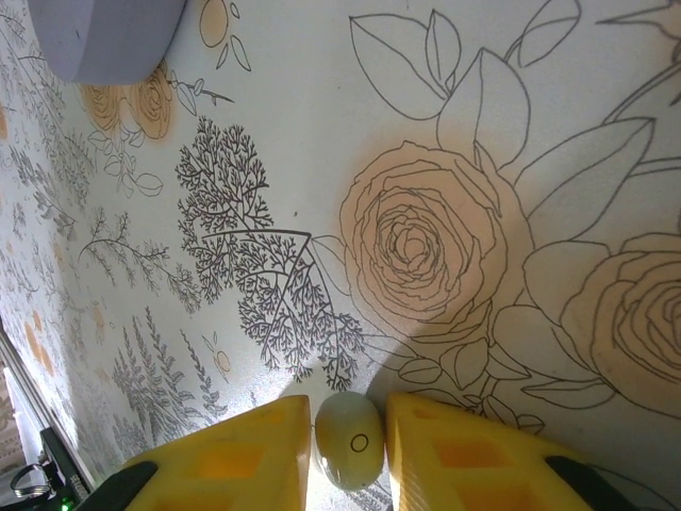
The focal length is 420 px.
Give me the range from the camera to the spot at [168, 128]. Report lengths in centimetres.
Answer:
roughly 13.0 cm
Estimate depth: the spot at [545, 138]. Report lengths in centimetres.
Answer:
roughly 6.1 cm
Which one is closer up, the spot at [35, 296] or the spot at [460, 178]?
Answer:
the spot at [460, 178]
